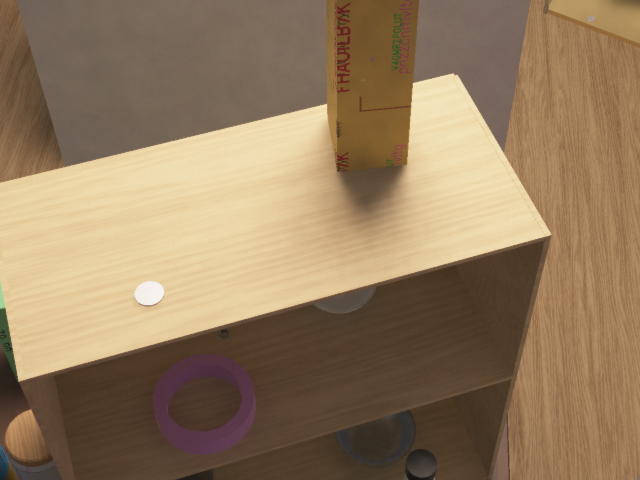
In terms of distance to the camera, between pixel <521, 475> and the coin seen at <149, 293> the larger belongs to pixel <521, 475>.
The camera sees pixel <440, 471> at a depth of 1.29 meters.
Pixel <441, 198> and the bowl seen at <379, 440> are 0.45 meters apart.
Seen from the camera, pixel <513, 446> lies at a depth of 2.07 meters.
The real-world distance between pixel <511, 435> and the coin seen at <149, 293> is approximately 1.34 meters.
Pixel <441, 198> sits 0.96 meters from the camera.
